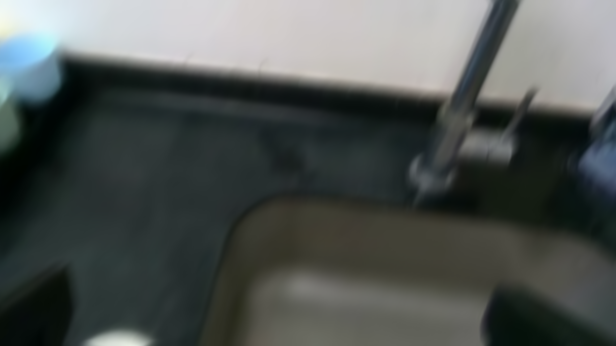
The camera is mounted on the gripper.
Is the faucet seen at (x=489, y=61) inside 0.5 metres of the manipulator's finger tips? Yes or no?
yes
